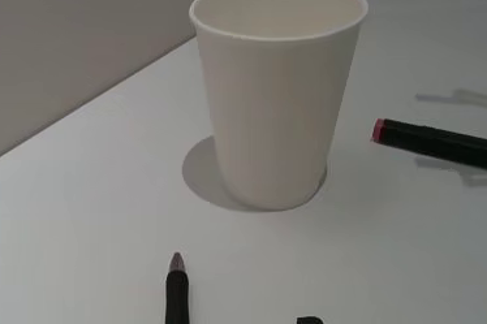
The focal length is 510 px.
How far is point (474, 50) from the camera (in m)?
0.443
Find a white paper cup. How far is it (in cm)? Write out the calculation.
Position in the image: (262, 99)
Edges: (203, 70), (339, 106)
Apparent size = sqrt((339 - 203)**2 + (106 - 70)**2) = 141 px
True size ~ 7.1 cm
Distance = focal length * true size / apparent size = 510 * 7.1 / 141 = 25.7 cm
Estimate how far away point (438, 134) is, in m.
0.319
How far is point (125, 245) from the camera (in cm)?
27.3
